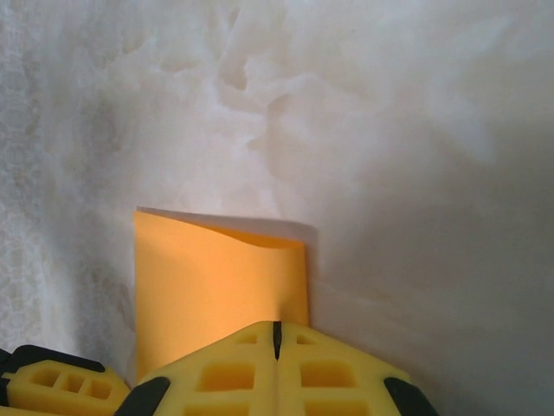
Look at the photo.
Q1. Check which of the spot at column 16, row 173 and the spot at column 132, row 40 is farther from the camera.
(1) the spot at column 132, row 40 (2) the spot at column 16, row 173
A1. 2

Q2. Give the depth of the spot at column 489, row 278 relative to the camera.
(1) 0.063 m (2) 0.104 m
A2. 1

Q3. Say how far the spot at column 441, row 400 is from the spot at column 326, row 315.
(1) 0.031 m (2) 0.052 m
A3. 1

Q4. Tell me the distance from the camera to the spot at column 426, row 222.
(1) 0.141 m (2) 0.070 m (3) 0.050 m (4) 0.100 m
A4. 2

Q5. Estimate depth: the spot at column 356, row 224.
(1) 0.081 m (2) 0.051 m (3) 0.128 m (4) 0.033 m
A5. 1

